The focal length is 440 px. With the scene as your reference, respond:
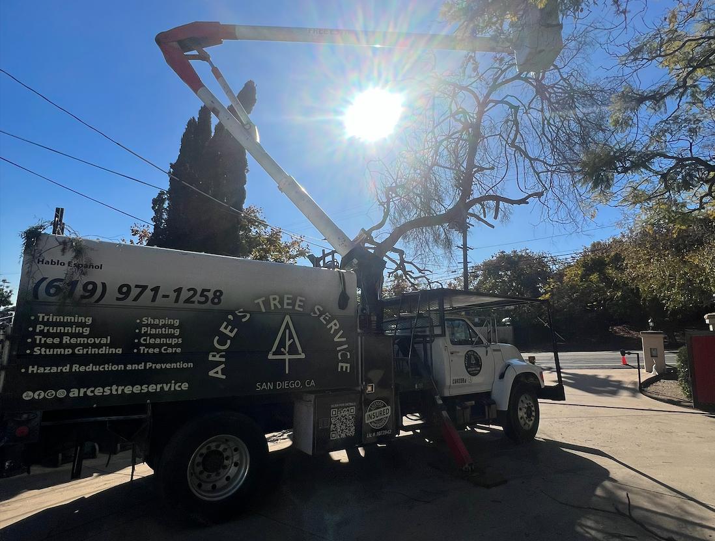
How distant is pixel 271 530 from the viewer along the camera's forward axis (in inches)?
171

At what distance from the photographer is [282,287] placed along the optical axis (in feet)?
17.1

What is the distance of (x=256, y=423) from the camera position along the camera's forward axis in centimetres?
493

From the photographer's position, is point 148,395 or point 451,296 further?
point 451,296

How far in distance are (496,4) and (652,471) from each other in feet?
26.1

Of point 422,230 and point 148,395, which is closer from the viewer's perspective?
point 148,395

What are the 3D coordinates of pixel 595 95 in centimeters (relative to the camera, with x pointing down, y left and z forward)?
(-397, -541, 991)

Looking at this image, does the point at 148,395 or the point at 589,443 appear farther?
the point at 589,443

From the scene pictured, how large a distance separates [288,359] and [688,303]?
2163 cm

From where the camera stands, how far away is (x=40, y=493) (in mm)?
5805

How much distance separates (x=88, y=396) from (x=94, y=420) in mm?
236

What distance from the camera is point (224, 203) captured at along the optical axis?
1547 centimetres

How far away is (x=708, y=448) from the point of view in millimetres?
6934

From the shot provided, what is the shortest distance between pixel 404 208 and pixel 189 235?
7685 mm

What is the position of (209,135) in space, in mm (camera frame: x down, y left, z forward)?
(-5002, 5484, 16156)

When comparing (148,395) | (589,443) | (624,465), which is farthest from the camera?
(589,443)

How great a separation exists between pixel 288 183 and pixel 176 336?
504cm

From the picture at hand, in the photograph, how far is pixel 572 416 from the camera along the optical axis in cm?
1010

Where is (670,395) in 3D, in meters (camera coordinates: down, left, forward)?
(3.35, -8.42, 11.74)

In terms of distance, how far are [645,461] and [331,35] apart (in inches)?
370

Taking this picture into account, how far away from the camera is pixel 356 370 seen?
18.7ft

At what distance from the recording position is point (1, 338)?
4.09m

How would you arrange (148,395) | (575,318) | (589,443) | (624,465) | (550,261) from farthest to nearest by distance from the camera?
(550,261), (575,318), (589,443), (624,465), (148,395)
